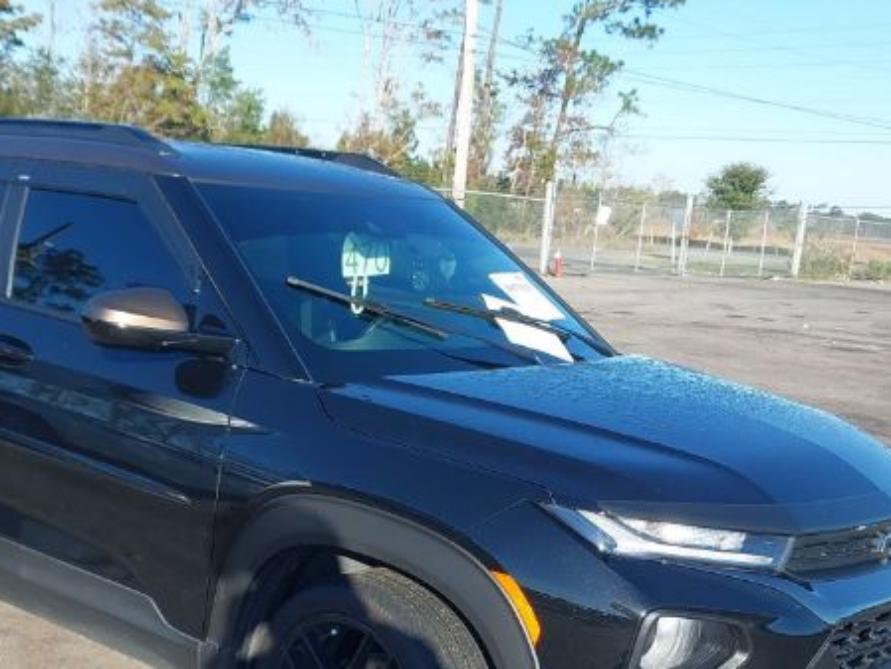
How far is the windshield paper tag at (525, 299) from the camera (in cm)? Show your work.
Edges: (485, 299), (564, 318)
True size ≈ 27.7 cm
Size in pixels = √((564 − 485)² + (318 − 299)²) = 81 px
Focal length ≈ 1380 px
Depth = focal length × true size ÷ size in pixels = 1380 × 27.7 ÷ 81 = 471.9 cm
